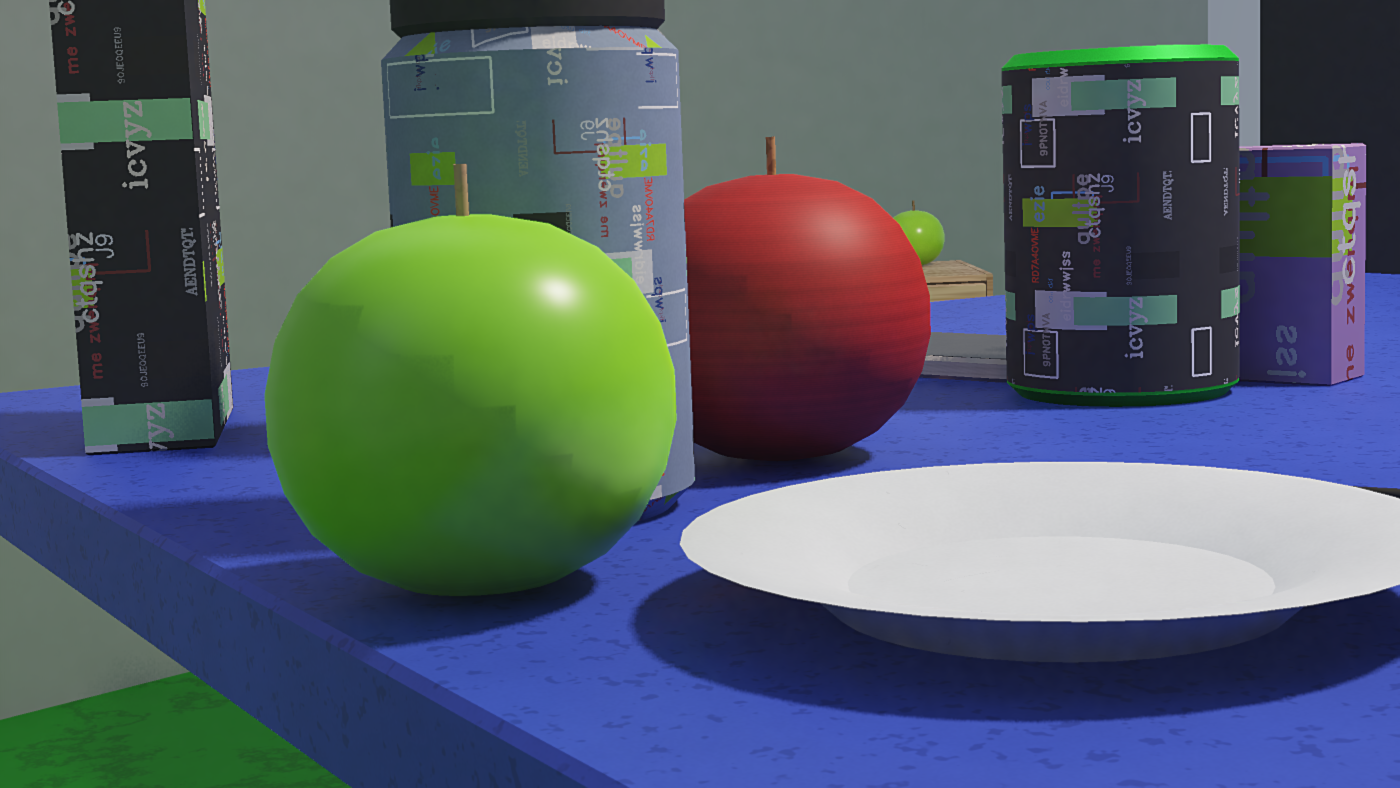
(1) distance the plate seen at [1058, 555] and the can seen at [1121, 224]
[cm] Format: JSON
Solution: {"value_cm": 23.2}
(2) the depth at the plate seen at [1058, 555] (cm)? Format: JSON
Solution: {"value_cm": 38.4}
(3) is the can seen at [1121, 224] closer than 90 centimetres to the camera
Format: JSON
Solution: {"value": true}
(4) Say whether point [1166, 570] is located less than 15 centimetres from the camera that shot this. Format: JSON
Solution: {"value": false}
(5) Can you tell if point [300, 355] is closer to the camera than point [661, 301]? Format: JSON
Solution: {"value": true}
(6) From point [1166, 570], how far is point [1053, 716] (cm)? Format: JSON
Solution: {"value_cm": 8.3}
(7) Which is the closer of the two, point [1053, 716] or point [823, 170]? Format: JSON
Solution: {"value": "point [1053, 716]"}
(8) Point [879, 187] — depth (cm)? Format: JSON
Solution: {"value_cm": 438.4}
